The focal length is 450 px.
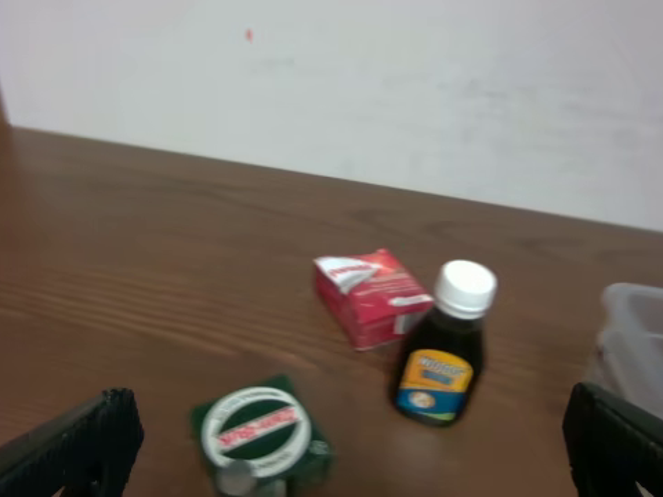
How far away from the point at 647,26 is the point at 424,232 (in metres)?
0.324

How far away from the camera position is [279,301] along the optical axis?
1.258 feet

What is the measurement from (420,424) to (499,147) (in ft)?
1.294

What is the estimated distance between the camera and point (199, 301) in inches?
14.66

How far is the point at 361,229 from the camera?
1.660ft

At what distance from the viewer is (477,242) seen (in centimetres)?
51.1

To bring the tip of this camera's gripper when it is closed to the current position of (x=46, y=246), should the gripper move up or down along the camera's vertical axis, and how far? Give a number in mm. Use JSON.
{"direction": "up", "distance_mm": 36}

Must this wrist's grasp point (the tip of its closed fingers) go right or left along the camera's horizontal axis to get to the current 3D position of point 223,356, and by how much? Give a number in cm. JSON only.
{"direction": "left", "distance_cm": 7.9}

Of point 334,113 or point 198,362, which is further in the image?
point 334,113

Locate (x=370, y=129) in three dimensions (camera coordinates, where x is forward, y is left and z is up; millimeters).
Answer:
(574, -51, 153)

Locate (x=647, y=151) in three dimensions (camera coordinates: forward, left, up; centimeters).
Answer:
(53.5, -38.7, 11.9)

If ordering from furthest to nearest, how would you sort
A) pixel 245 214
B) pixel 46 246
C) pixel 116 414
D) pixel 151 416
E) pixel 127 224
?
1. pixel 245 214
2. pixel 127 224
3. pixel 46 246
4. pixel 151 416
5. pixel 116 414

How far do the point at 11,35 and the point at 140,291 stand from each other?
0.453m

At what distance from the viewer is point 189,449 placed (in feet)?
0.853

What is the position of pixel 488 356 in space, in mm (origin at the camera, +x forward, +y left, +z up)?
(352, -124, -86)

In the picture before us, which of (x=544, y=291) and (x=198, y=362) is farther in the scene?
(x=544, y=291)

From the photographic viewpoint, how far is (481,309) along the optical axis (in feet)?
0.793

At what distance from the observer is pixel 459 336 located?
0.822ft

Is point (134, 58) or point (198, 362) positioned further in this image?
point (134, 58)

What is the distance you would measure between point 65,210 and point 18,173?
121 millimetres

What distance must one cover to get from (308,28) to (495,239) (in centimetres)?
33.0

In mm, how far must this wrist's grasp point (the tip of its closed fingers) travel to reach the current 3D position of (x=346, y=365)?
239

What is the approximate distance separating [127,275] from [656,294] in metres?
0.398

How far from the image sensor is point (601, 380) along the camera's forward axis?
26.9 cm

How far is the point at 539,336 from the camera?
1.248ft

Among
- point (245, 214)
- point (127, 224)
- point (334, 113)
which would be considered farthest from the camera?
point (334, 113)

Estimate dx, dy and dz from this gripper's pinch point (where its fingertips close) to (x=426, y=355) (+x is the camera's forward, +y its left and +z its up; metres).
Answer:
(0.168, -0.055, -0.029)
